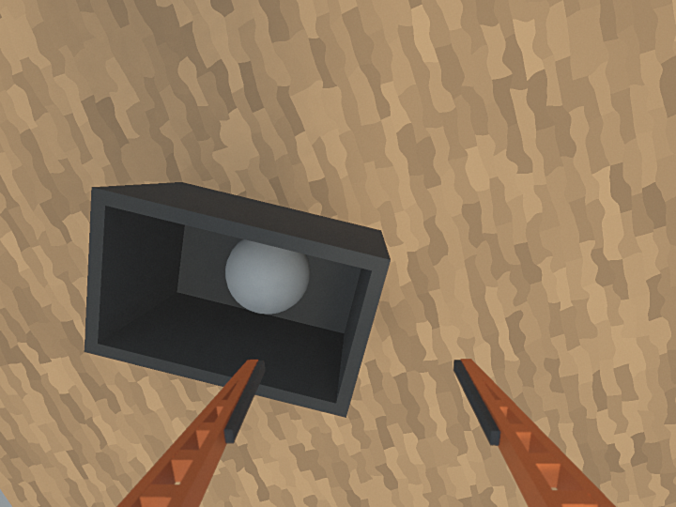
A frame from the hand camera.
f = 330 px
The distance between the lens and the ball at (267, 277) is 201mm.
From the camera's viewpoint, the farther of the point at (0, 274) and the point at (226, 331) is the point at (0, 274).
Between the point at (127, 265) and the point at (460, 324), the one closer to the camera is the point at (127, 265).
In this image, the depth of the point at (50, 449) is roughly 322mm.
